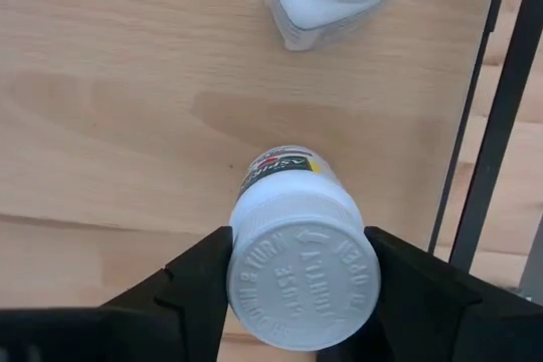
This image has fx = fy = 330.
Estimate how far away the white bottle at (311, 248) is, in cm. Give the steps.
Real size: about 3.6 cm
Edges: (233, 248), (371, 248)
Apparent size = 371 - 233 = 138 px
Depth = focal length * real size / apparent size = 330 * 3.6 / 138 = 8.6 cm
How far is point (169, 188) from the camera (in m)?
0.18
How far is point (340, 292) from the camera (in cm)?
8.8
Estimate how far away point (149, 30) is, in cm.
16.2
